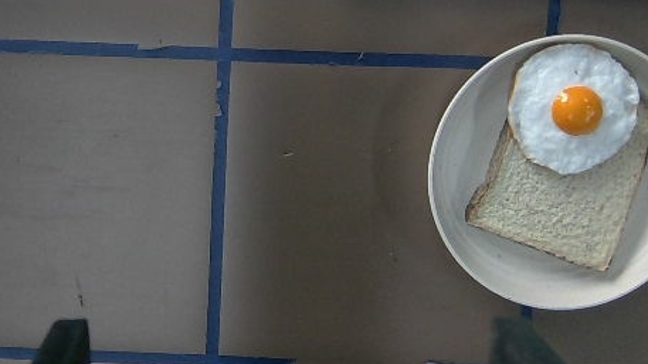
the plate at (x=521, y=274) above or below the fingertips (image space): Above.
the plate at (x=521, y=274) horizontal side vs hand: Right.
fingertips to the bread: 39.2 cm.
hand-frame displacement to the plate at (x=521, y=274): Right: 19.8 cm, down: 10.8 cm, forward: 31.8 cm.
